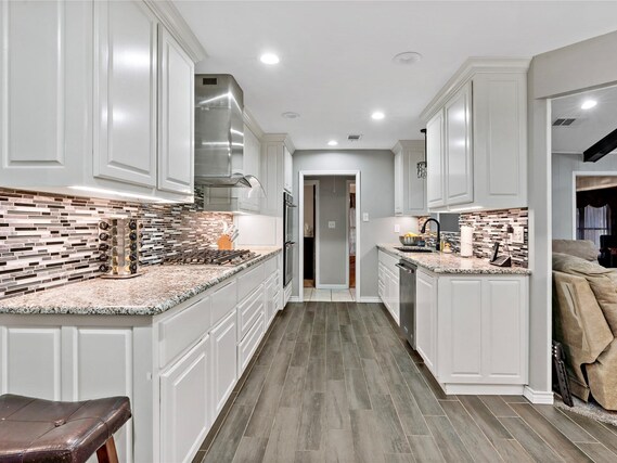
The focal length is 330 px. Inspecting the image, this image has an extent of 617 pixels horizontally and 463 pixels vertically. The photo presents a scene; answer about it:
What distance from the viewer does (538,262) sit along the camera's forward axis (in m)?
2.29

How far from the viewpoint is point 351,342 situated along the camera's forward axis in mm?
3475

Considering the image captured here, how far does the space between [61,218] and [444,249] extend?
3652 millimetres

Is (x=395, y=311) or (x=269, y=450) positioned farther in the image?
(x=395, y=311)

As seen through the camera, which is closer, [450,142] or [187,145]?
[187,145]

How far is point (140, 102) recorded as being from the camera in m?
1.67

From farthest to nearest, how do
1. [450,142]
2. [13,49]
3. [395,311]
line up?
1. [395,311]
2. [450,142]
3. [13,49]

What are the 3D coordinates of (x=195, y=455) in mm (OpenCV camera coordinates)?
(-584, 1169, 1761)

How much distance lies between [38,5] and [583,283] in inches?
128

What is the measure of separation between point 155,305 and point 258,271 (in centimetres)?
185

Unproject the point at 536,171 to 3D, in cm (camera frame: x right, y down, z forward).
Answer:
(163, -43, 232)

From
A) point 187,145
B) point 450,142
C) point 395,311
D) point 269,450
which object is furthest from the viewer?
point 395,311

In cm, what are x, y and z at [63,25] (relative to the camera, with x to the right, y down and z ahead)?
(-96, -81, 135)

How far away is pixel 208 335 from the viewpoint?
5.97 ft

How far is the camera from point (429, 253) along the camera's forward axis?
3.75 m

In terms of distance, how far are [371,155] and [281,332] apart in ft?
10.4

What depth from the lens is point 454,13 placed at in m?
1.90

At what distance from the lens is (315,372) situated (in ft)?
9.08

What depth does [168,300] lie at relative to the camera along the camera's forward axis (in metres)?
1.34

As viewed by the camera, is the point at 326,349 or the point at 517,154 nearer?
the point at 517,154

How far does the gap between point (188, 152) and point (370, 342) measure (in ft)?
8.37

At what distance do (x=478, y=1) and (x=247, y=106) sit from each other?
236 cm

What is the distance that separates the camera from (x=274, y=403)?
7.52ft
